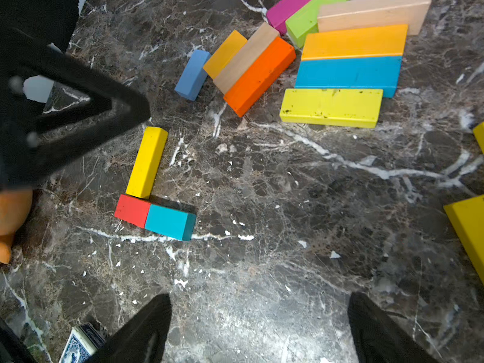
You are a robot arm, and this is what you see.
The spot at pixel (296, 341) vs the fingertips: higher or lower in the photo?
Lower.
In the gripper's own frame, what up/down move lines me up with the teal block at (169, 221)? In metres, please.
Down by 0.050 m.
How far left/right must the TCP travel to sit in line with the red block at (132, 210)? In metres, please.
Left by 0.160 m.
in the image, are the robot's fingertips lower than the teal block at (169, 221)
Yes.
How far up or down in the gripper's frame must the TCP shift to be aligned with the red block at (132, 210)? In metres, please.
Down by 0.054 m.
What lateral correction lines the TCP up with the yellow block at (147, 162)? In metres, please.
Left by 0.145 m.
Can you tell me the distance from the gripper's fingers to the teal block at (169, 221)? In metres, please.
About 0.171 m.
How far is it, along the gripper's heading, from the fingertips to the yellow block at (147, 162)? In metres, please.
About 0.190 m.
